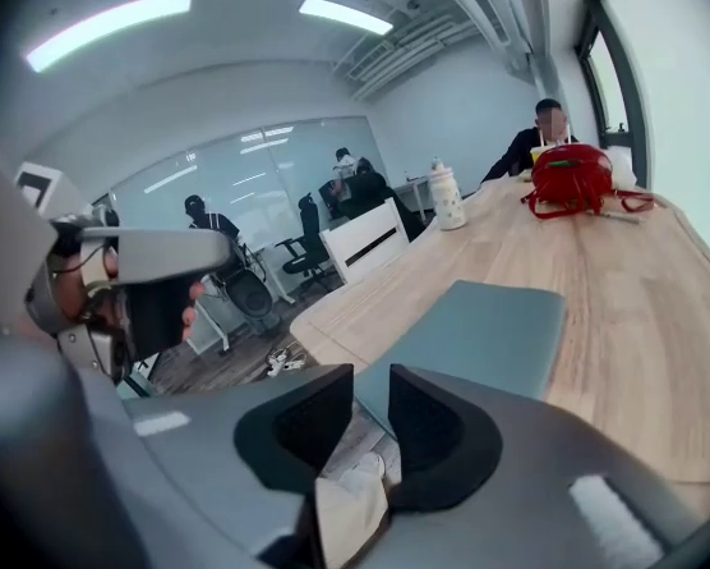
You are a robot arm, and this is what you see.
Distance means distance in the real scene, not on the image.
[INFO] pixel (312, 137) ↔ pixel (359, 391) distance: 3.51 m
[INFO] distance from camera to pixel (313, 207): 2.13 m
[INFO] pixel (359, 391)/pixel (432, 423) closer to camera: pixel (432, 423)
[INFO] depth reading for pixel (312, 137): 2.59 m
